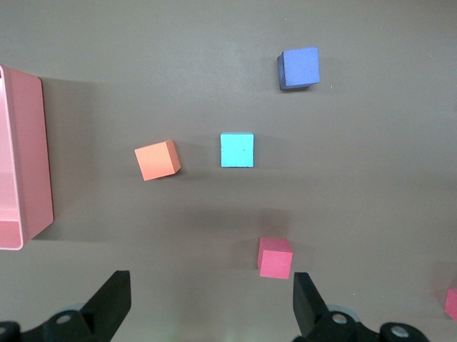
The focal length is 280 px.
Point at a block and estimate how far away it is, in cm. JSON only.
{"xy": [158, 158], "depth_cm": 49.8}
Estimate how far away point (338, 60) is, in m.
0.521
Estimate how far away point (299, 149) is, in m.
0.557
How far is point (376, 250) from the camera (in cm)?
60.5
